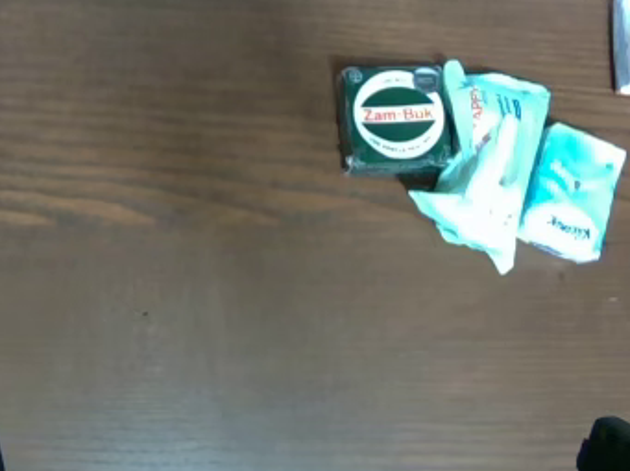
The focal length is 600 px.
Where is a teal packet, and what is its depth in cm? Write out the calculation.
Pixel: (579, 172)
Edges: (557, 253), (587, 135)
Span in the image = sqrt((587 - 557)**2 + (253 - 135)**2) = 122 px
Actual span ~ 7.7 cm
Distance from the camera = focal length * actual span / span in the image = 600 * 7.7 / 122 = 37.9 cm
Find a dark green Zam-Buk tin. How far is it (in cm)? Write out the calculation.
Pixel: (398, 137)
Edges: (397, 67), (397, 174)
Span in the image = 174 - 67 = 107 px
Actual span ~ 6.7 cm
Distance from the camera = focal length * actual span / span in the image = 600 * 6.7 / 107 = 37.6 cm
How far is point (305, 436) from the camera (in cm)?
35.2
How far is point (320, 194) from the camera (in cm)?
37.6
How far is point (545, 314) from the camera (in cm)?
37.8
